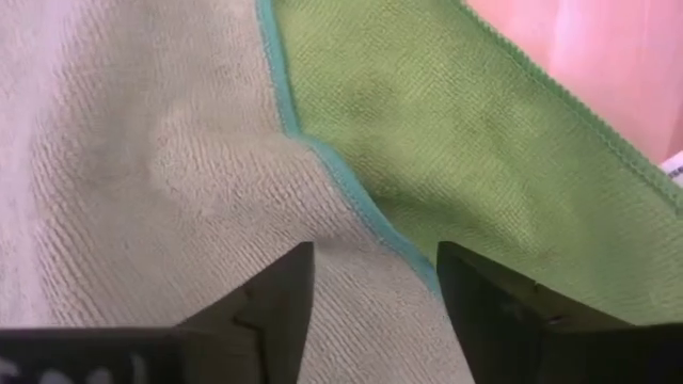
Can you estimate how far point x=653, y=301 is from point x=524, y=80? Use metres. Number only.
0.082

Can you estimate how far point x=481, y=342 is from point x=98, y=69? Use metres. Number only.
0.132

Can you estimate how far point x=105, y=186 is from point x=109, y=89? Use metres. Number only.
0.031

